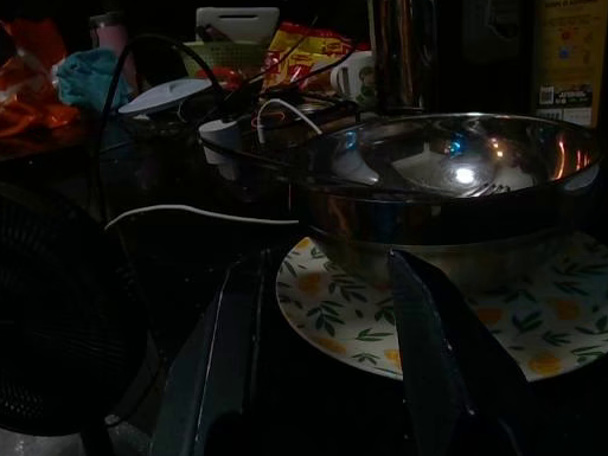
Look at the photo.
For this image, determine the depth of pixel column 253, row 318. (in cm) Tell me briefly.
Somewhere near 8.2 centimetres.
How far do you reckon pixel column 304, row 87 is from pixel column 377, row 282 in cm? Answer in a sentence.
The distance is about 60.8 centimetres.
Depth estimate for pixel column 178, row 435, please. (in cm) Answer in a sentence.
It's roughly 6.4 centimetres from the lens.
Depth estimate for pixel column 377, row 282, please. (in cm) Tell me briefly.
Depth: 24.1 centimetres.
